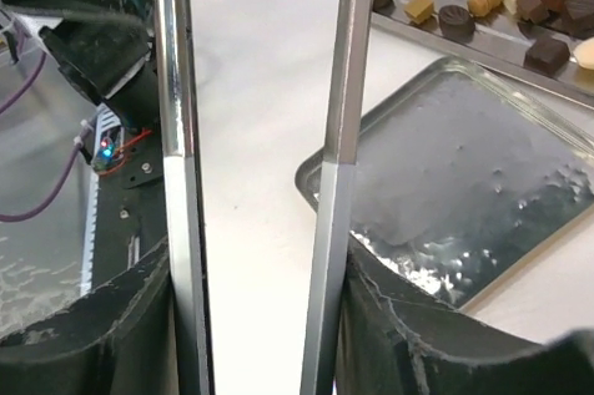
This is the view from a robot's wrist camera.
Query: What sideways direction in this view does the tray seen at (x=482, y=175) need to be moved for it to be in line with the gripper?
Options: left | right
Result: left
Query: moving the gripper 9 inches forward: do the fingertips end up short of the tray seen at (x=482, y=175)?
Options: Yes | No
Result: No
